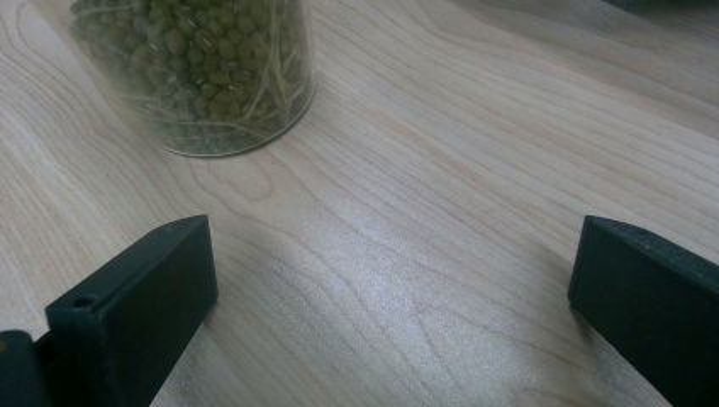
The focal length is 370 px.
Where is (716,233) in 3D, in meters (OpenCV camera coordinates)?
(0.113, 0.009, 0.116)

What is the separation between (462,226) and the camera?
118mm

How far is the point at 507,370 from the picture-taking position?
98mm

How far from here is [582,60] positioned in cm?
15.5

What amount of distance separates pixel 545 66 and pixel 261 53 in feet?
0.38

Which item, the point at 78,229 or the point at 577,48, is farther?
the point at 577,48

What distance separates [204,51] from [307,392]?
98mm

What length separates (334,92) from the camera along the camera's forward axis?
0.479 ft

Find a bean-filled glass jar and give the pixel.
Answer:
(199,72)

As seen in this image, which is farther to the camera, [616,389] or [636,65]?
[636,65]

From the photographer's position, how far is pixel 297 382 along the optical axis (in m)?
0.10

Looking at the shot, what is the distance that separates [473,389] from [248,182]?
9.4 centimetres

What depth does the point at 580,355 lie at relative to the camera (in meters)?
0.10

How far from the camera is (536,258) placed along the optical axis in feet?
0.37

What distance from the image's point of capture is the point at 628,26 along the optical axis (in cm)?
16.6

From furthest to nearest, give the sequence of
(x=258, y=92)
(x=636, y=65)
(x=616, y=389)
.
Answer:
1. (x=636, y=65)
2. (x=258, y=92)
3. (x=616, y=389)

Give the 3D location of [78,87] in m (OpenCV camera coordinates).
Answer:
(-0.120, -0.050, 0.156)

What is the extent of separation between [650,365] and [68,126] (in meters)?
0.20
